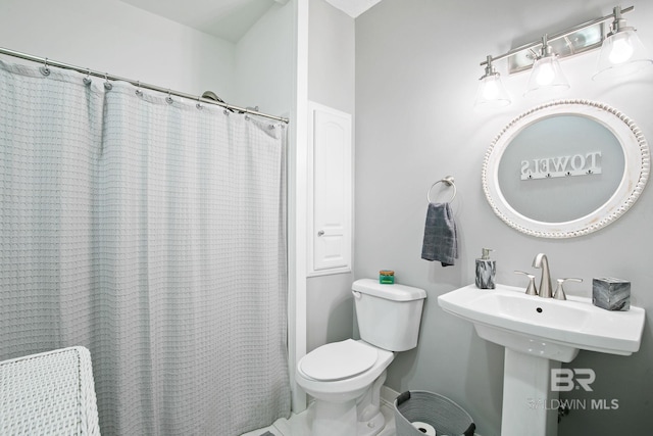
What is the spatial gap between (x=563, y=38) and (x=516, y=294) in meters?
1.05

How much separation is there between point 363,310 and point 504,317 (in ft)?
2.85

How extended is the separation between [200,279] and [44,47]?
163cm

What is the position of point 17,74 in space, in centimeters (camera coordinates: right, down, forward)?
(-113, -53, 105)

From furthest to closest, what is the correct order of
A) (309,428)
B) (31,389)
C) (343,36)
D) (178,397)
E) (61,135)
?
(343,36), (309,428), (178,397), (61,135), (31,389)

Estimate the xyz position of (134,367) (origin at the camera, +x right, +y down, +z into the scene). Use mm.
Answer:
(-832, 645, 1243)

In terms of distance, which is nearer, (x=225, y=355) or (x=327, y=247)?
(x=225, y=355)

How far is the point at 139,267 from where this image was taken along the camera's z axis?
4.17ft

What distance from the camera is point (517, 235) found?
4.28 ft

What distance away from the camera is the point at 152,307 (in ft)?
4.21

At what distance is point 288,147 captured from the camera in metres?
1.77

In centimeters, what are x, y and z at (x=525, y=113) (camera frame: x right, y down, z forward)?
(88, -46, 127)

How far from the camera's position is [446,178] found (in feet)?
5.04

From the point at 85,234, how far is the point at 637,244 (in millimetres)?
2114

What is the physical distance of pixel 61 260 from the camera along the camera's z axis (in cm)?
112

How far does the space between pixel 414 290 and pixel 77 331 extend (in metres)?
1.56

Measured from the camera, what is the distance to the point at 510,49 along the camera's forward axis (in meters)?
1.34

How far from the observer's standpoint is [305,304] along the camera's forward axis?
1749 mm

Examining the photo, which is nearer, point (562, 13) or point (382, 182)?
point (562, 13)

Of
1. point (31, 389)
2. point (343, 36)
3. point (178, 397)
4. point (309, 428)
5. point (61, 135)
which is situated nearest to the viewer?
point (31, 389)

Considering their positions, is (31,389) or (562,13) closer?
(31,389)

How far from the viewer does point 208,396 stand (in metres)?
1.42

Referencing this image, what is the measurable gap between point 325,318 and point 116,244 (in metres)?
1.23
